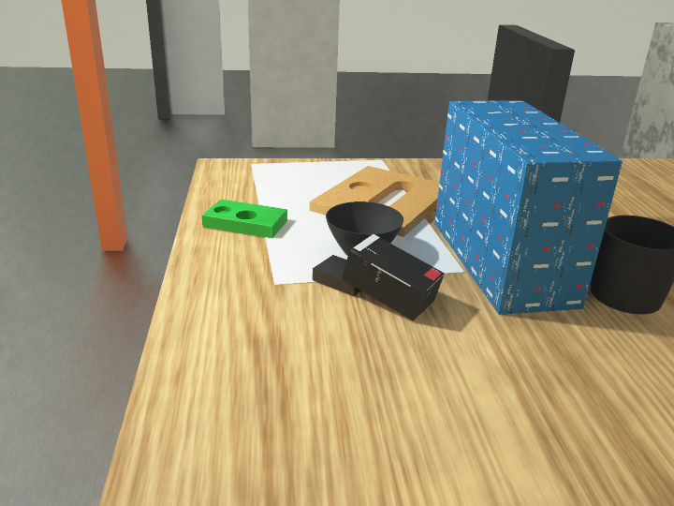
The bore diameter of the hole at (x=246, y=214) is 3.0 centimeters.
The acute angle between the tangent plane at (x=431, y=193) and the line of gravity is 90°.
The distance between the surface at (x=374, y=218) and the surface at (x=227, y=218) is 20.4 centimeters.
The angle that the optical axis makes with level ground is 28°.
